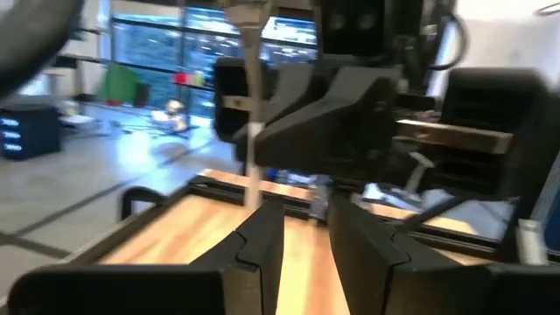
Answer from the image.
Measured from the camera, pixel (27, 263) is 4.8 ft away.
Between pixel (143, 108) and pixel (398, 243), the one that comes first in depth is pixel (398, 243).
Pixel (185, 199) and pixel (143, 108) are 15.0 ft apart.
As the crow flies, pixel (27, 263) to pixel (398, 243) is 6.6 ft.
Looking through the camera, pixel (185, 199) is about 2.1 ft away.
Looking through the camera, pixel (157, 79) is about 14.8 ft away.
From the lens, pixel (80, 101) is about 12.1 ft away.
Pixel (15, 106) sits 8.3 ft from the camera.
